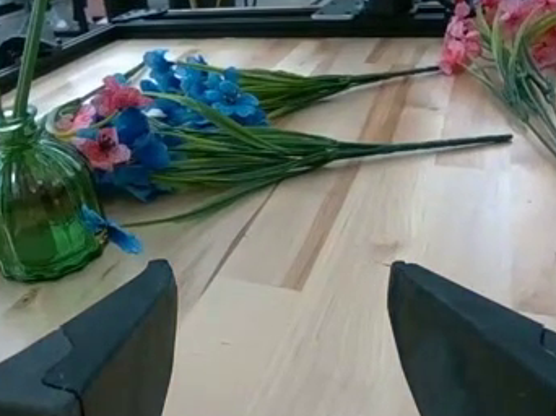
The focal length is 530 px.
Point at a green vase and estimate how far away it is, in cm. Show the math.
Position in the image: (28, 189)
Opposite edges: (6, 118), (53, 279)
Apparent span = sqrt((53 - 6)^2 + (279 - 118)^2) = 168 px
Real span: about 8.3 cm
Distance = focal length * real span / apparent span = 530 * 8.3 / 168 = 26.2 cm
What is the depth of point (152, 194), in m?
0.33
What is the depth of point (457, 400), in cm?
8.0
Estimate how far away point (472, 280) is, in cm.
23.4
